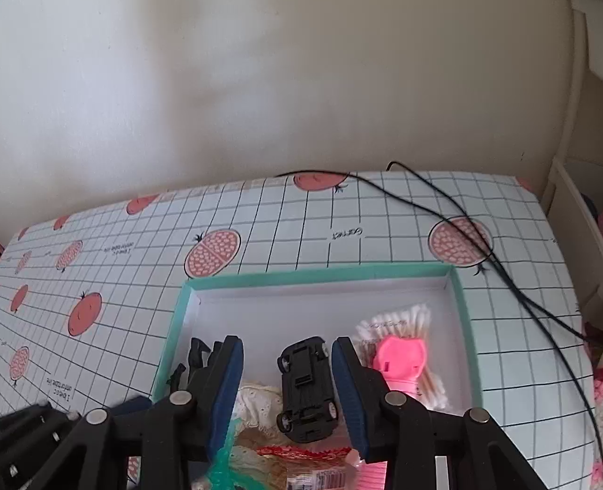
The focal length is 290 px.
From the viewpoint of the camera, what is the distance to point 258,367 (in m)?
0.204

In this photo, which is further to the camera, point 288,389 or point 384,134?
point 384,134

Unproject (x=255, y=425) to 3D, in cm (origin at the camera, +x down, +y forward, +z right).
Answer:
(10.6, 14.4, -2.6)

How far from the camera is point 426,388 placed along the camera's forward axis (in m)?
0.146

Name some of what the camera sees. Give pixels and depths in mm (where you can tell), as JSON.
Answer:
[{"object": "teal-rimmed white box", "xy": [181, 327], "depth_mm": 222}, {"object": "cotton swab pack", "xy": [397, 327], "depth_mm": 171}, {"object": "upside-down black toy car", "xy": [308, 388], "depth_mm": 159}, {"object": "black cable", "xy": [514, 285]}]

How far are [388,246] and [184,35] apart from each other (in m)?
0.355

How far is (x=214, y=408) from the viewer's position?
74 mm

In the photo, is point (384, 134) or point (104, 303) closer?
point (104, 303)

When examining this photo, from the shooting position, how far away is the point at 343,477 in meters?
0.116

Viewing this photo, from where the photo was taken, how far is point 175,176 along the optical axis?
0.468 m

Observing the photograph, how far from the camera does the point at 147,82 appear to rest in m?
0.330

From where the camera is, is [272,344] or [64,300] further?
[64,300]

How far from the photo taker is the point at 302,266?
0.262 m

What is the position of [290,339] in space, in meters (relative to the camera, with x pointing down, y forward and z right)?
(0.073, 0.213, -0.008)

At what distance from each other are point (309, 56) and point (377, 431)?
1.180ft

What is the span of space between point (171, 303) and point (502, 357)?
30.4 cm

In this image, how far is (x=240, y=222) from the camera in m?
0.322

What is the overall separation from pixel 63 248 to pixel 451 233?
1.992 ft
